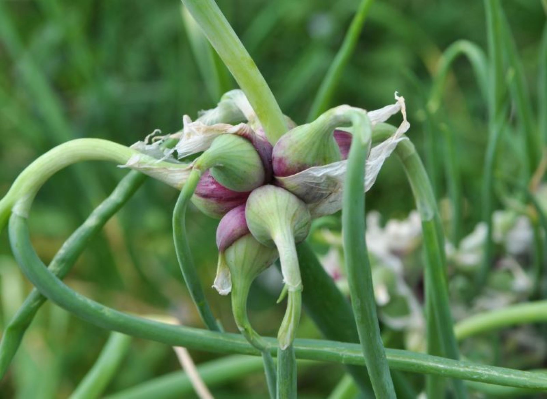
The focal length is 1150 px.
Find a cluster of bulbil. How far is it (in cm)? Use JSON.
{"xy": [263, 190], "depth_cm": 30.3}
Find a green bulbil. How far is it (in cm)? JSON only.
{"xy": [233, 163], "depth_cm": 29.9}
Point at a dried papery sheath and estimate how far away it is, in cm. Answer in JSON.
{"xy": [334, 173], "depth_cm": 30.0}
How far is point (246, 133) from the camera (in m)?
0.30
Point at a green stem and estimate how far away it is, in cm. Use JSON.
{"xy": [361, 259], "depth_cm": 27.0}
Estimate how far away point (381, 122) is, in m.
0.32
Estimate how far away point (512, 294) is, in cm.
48.8
